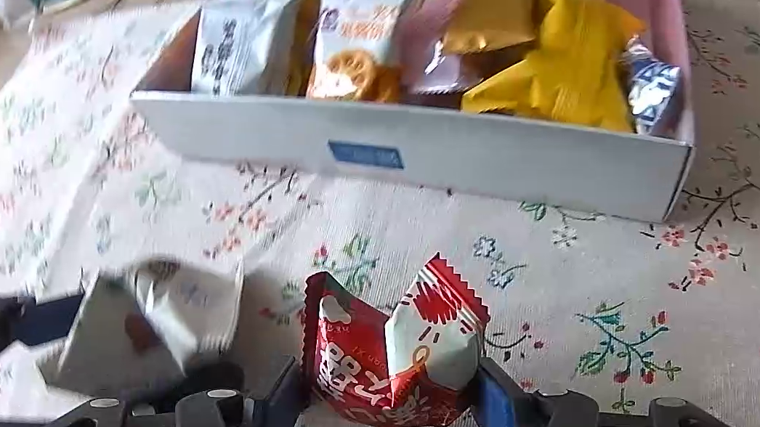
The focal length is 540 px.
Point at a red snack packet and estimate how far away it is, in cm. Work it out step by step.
Position in the image: (431, 338)
Edge pixels: (305, 342), (482, 342)
Size in pixels = 482 - 305 = 177 px
Actual size ≈ 4.3 cm
Depth = focal length × actual size / size in pixels = 540 × 4.3 / 177 = 13.1 cm
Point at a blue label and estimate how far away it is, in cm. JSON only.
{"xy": [363, 155], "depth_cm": 22.1}
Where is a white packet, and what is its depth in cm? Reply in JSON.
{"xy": [246, 27], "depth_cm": 23.6}
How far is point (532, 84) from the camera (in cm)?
19.6
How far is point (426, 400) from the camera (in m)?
0.123
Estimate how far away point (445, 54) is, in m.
0.212
